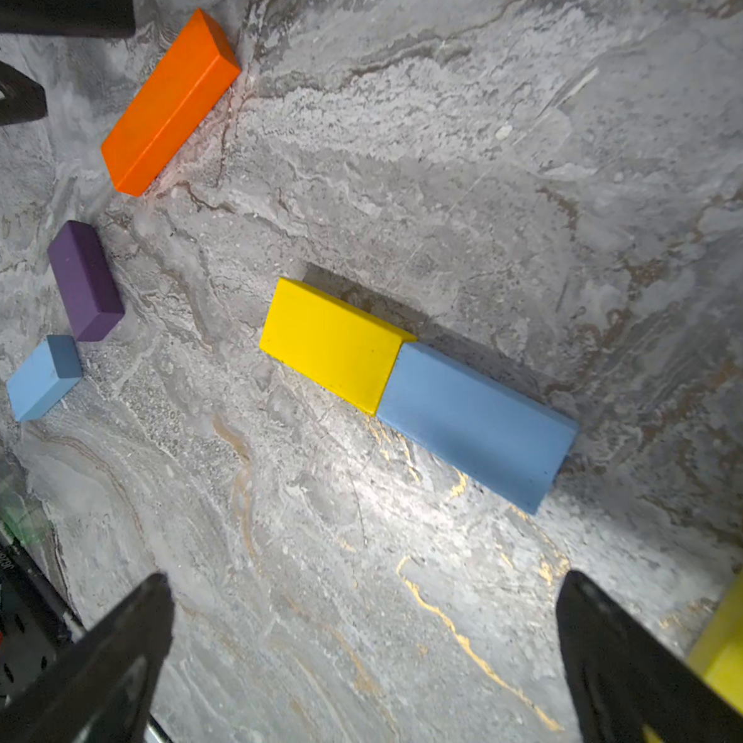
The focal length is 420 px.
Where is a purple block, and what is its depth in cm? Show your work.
Position in the image: (75, 251)
Opposite edges: (59, 289), (109, 272)
Size in the image = sqrt((109 - 59)^2 + (289 - 272)^2) = 53 px
Real size: about 3.1 cm
Depth = focal length * real size / size in the image = 420 * 3.1 / 53 = 24.6 cm
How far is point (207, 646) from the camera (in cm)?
21.7
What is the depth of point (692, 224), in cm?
12.2
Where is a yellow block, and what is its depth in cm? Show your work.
Position in the image: (331, 340)
Opposite edges: (310, 378), (350, 305)
Size in the image = sqrt((350 - 310)^2 + (378 - 305)^2) = 83 px
Real size: about 3.1 cm
Depth = focal length * real size / size in the image = 420 * 3.1 / 83 = 15.7 cm
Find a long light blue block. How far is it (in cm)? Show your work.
Position in the image: (45, 377)
Opposite edges: (26, 359), (62, 396)
Size in the image = sqrt((62 - 26)^2 + (396 - 359)^2) = 52 px
Real size: about 3.2 cm
Depth = focal length * real size / size in the image = 420 * 3.2 / 52 = 25.8 cm
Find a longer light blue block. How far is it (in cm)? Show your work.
Position in the image: (502, 437)
Opposite edges: (388, 383), (558, 470)
Size in the image = sqrt((558 - 388)^2 + (470 - 383)^2) = 191 px
Real size: about 6.0 cm
Depth = focal length * real size / size in the image = 420 * 6.0 / 191 = 13.2 cm
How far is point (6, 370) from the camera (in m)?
0.314
